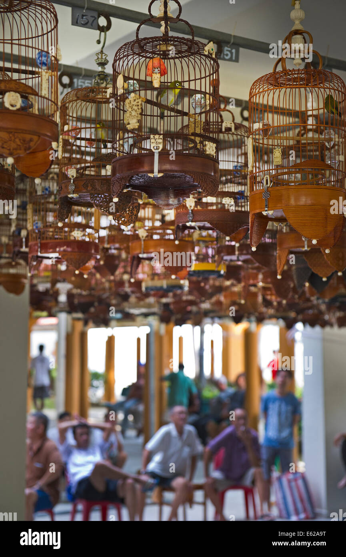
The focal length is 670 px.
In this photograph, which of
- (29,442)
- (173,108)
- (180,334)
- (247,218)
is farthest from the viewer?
(180,334)

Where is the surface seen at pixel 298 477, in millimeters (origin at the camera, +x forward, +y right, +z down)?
(13117, 2477, 3908)

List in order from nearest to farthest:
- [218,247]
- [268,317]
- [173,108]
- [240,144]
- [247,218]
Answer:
[173,108] < [247,218] < [218,247] < [240,144] < [268,317]

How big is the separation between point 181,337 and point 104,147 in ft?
56.4

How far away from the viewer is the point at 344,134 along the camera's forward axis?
14.1 ft

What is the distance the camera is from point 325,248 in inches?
164

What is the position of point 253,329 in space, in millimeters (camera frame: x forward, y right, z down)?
(19984, 2415, 1532)

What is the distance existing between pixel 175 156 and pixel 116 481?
7.76 metres

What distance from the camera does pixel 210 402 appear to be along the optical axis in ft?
62.8

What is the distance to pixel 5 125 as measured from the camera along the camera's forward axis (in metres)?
3.17

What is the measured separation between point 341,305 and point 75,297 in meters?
4.32

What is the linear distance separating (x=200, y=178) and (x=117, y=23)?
10.7 ft

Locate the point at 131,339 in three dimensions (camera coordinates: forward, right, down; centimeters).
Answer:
(2128, -132, 194)

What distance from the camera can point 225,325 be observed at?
2244cm

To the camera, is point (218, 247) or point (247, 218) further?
point (218, 247)

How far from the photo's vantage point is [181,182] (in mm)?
3783

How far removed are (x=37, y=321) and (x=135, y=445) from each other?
17.2 feet

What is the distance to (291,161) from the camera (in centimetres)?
584

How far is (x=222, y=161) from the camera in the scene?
5.42 meters

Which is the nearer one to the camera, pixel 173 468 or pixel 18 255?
pixel 18 255

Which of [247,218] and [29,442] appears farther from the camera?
[29,442]

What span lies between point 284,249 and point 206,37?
6.90 feet

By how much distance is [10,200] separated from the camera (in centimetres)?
422
